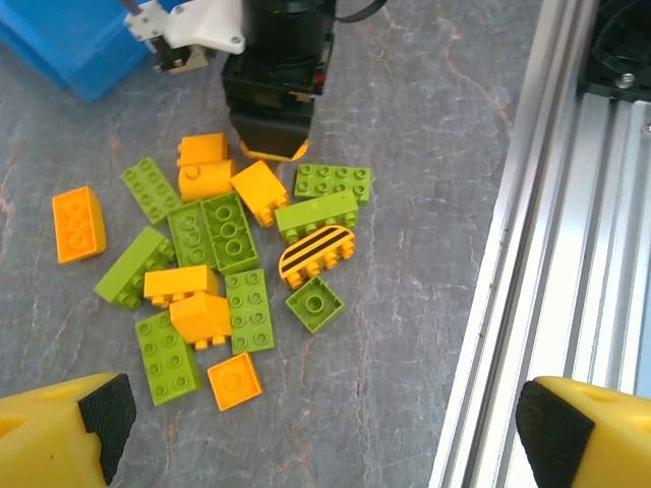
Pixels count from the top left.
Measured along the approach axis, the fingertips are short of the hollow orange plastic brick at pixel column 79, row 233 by 23.0 cm.
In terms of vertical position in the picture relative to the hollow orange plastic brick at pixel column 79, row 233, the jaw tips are further down.
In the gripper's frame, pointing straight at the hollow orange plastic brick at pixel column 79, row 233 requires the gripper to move down.
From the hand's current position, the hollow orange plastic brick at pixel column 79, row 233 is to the left.
